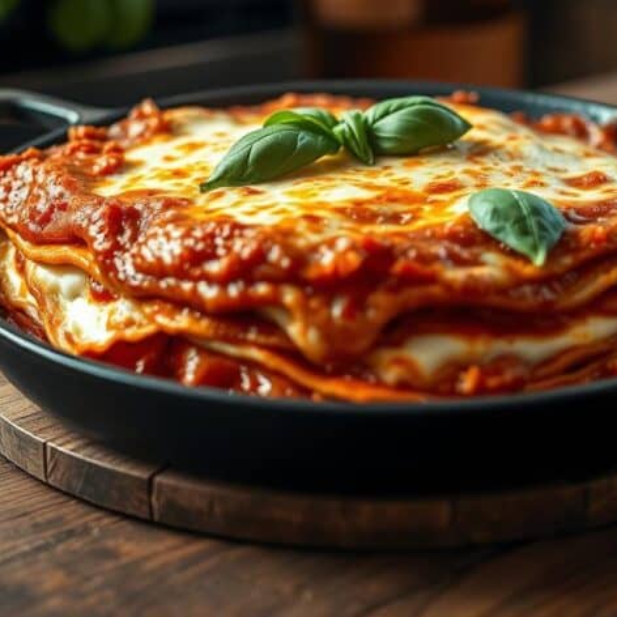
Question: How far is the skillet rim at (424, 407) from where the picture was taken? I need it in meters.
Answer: 0.661 m

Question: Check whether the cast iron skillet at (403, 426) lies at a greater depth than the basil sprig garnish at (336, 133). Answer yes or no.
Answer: no

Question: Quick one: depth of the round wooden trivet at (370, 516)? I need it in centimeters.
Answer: 70.1 cm

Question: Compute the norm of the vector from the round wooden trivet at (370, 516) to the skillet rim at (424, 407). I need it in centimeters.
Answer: 5.7 cm

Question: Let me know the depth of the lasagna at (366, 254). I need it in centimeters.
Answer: 70.2 cm

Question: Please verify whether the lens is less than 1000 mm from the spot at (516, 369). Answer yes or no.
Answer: yes

